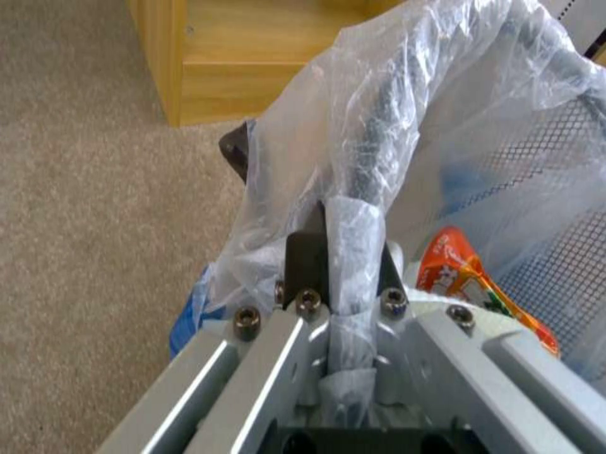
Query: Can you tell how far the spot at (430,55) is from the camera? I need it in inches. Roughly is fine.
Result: 5 in
